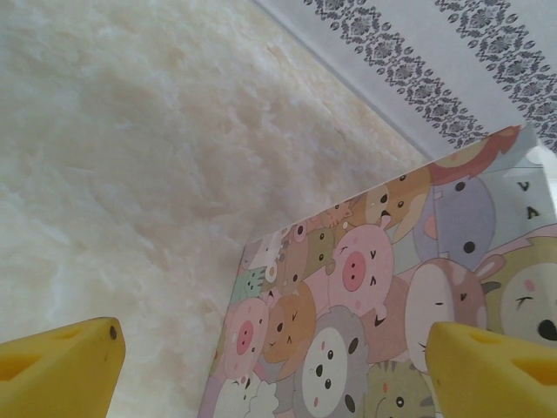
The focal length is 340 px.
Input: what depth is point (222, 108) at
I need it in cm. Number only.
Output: 41.0
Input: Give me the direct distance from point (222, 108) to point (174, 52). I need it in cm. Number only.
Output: 8.2
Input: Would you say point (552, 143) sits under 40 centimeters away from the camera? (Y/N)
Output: N
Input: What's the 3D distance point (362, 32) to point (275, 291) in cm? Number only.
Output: 47.5
